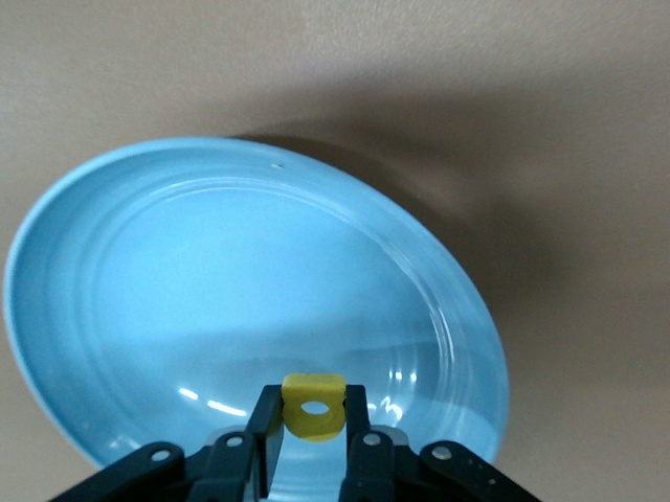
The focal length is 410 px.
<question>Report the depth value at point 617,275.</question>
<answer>roughly 5.5in</answer>
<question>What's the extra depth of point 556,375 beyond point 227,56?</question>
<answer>roughly 1.2in</answer>
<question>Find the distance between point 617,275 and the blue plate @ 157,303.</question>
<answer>roughly 6.9in</answer>
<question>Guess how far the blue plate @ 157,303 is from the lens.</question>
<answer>roughly 6.6in</answer>
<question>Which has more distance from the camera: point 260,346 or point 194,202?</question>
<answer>point 260,346</answer>
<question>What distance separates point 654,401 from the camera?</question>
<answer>roughly 6.2in</answer>
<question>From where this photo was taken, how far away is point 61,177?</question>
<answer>roughly 6.2in</answer>
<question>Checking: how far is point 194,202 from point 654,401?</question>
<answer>roughly 7.6in</answer>
